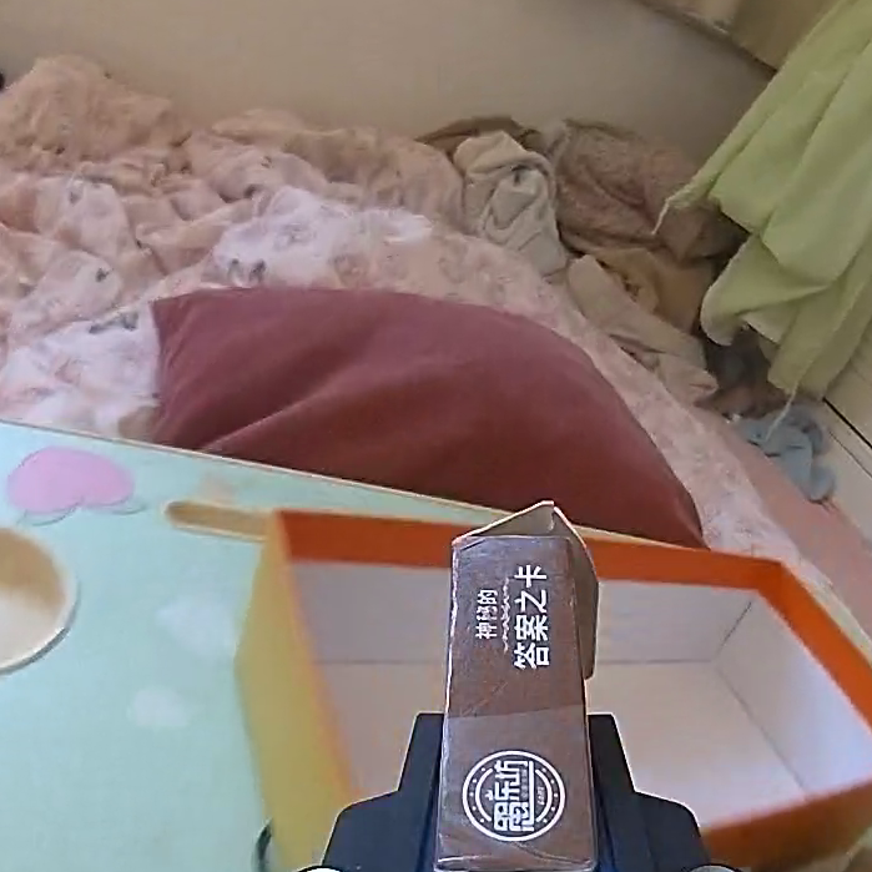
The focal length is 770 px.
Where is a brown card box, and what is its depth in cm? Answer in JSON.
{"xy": [518, 696], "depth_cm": 9.8}
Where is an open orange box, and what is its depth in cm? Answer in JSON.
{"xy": [811, 620], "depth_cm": 33.0}
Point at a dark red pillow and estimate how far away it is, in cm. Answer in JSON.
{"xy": [409, 397], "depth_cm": 42.0}
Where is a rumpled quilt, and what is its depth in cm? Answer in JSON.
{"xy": [160, 218], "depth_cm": 73.8}
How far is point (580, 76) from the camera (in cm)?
121.4
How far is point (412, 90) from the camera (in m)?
1.163
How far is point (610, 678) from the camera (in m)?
0.338
